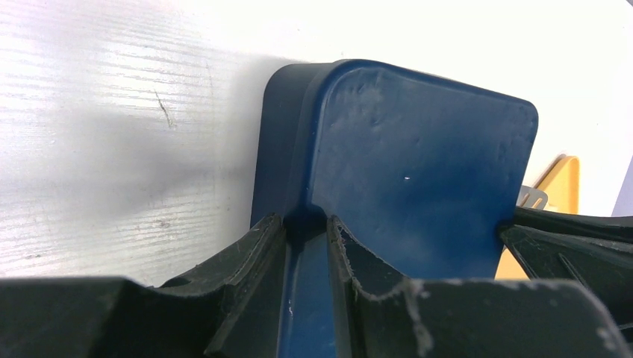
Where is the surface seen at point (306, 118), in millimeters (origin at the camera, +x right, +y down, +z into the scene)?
(-4, -28, 139)

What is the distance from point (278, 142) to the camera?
0.165m

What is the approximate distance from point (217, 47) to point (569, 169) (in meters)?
0.531

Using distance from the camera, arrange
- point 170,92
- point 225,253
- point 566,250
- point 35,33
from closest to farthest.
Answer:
point 225,253 → point 35,33 → point 170,92 → point 566,250

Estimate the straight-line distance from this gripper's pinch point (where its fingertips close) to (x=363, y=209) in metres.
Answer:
0.032

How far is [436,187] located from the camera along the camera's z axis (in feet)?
0.610

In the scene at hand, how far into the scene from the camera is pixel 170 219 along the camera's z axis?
0.174 meters

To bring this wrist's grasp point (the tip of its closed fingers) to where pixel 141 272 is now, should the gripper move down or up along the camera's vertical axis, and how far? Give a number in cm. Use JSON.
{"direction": "down", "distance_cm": 3.1}

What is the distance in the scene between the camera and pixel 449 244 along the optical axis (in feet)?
0.681

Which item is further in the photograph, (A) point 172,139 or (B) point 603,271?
(B) point 603,271

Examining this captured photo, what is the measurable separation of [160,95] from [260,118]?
5.4cm

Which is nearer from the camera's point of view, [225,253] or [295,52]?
[225,253]

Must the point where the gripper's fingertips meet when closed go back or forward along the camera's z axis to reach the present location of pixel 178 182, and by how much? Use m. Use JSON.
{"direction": "forward", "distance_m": 0.022}

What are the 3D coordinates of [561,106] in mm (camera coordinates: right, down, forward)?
(319, -99, 412)

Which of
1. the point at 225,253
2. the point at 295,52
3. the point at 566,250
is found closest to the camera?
the point at 225,253

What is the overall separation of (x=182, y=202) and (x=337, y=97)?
0.333ft

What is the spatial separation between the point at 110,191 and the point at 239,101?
7.9 cm

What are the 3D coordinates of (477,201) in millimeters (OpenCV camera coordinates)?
(107, 12, 211)

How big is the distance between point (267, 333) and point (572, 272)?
8.22 inches

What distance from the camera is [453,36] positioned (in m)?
0.260

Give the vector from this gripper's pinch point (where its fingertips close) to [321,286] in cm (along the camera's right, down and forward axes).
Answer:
(0.8, 3.4, 0.9)

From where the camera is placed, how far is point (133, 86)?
14.8 centimetres

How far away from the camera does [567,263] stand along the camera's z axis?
0.208 m

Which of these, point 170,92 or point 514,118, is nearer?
point 170,92

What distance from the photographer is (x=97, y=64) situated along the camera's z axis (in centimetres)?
13.8

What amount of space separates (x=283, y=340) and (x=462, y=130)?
0.488ft

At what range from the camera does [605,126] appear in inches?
20.58
